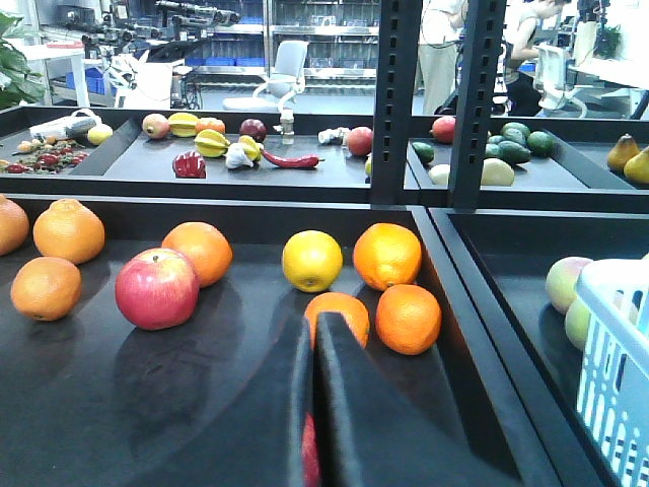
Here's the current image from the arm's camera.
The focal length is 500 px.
depth at the red apple located at 157,289	57cm
camera depth of the divider wall located at 461,305	54cm
point 168,142/the basket located at 619,355 closer to camera	the basket located at 619,355
